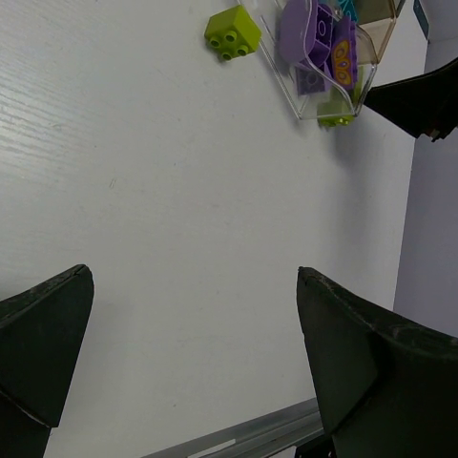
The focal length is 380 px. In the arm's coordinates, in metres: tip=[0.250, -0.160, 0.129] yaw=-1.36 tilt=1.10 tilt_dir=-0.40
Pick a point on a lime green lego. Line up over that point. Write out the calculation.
Lime green lego: at (231, 32)
Where the gripper would land: (54, 251)
Error right in the image ≈ 0.126 m
Error up in the image ≈ 0.160 m
Image right, in the arm's axes = (cos(yaw), sin(yaw)) = (cos(-1.36), sin(-1.36)) = (0.209, -0.978)
Image up, in the arm's axes = (-sin(yaw), cos(yaw)) = (0.978, 0.209)
Move = error right × image right + error up × image up = 0.126 × (0.209, -0.978) + 0.160 × (0.978, 0.209) = (0.183, -0.090) m
New position = tip + move = (0.250, -0.160) + (0.183, -0.090) = (0.433, -0.250) m
Length of the move = √(0.183² + (-0.090)²) = 0.204 m
Lined up before moving (within 0.02 m)? 0.204 ≥ 0.02, so no
